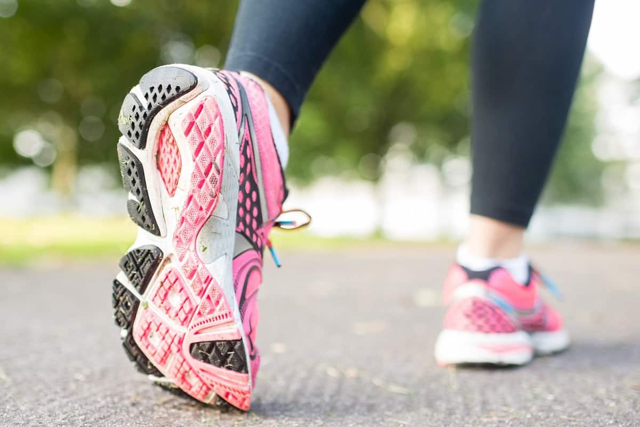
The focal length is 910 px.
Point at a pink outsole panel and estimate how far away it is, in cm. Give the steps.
Location: (192, 278)
Endpoints: (189, 394), (202, 99)
Span in the image = sqrt((202 - 189)^2 + (394 - 99)^2) = 295 px
Physical span ≈ 22.5 cm
Distance = focal length * physical span / span in the image = 910 * 22.5 / 295 = 69.4 cm
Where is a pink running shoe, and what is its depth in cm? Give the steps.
Location: (197, 228)
Endpoints: (194, 397), (197, 67)
Span in the image = sqrt((197 - 194)^2 + (397 - 67)^2) = 330 px
Physical span ≈ 25.3 cm
Distance = focal length * physical span / span in the image = 910 * 25.3 / 330 = 69.8 cm
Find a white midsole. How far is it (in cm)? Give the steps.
Location: (496, 347)
Endpoints: (435, 349), (568, 343)
Span in the image = sqrt((568 - 435)^2 + (349 - 343)^2) = 133 px
Physical span ≈ 13.4 cm
Distance = focal length * physical span / span in the image = 910 * 13.4 / 133 = 91.7 cm
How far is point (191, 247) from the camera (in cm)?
69.8
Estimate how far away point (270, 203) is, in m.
0.766
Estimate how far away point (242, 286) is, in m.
0.727
